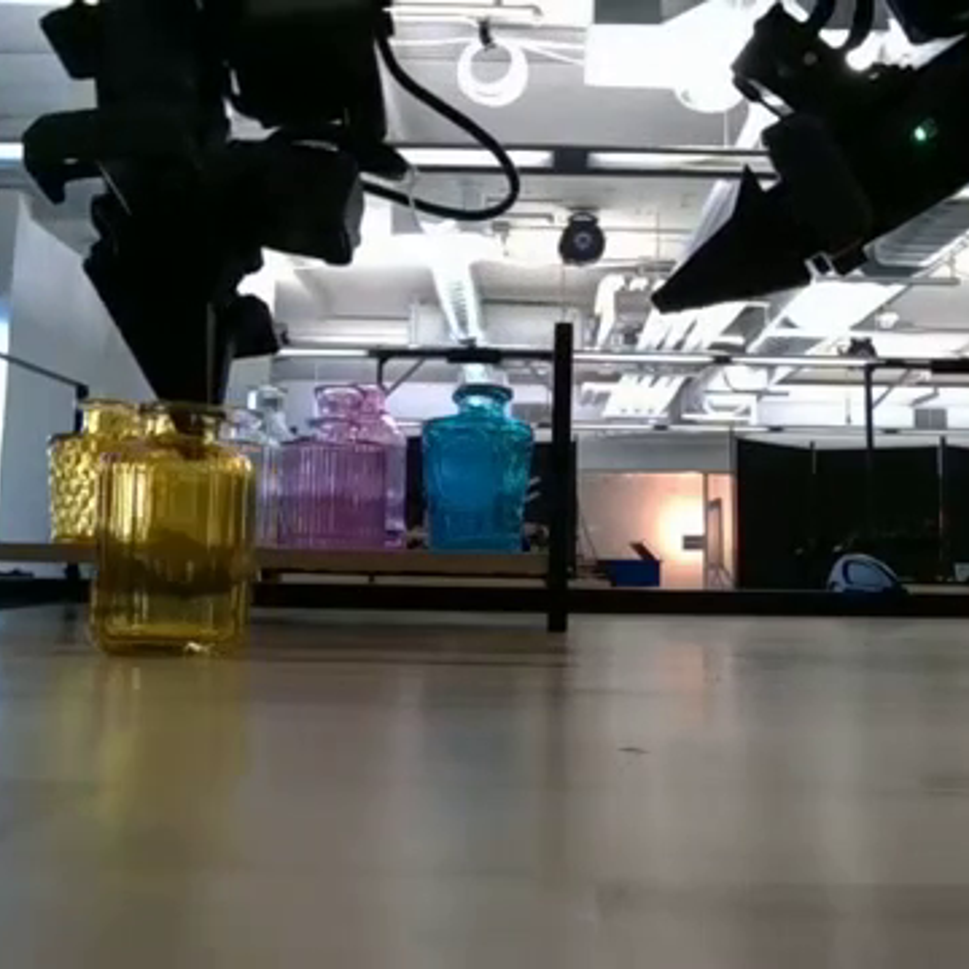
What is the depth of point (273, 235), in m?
0.410
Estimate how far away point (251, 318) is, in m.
0.409
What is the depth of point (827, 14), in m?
0.363
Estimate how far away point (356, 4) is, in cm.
40.5
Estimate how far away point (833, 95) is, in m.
0.382
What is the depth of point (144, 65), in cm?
38.5
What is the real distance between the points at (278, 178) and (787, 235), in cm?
22.4
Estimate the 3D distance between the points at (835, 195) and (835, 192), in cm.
0.1
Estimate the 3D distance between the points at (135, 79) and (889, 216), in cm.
33.8
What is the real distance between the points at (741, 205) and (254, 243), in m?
0.230
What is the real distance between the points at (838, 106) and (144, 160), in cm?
28.2
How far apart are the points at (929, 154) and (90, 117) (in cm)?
33.2
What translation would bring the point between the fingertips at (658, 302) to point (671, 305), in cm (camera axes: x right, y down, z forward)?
0.6, 0.3, -0.7
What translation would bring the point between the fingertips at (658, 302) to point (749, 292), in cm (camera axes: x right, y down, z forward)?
3.9, 0.1, -2.9
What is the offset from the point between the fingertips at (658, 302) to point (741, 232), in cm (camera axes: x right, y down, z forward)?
3.5, -2.6, -3.1
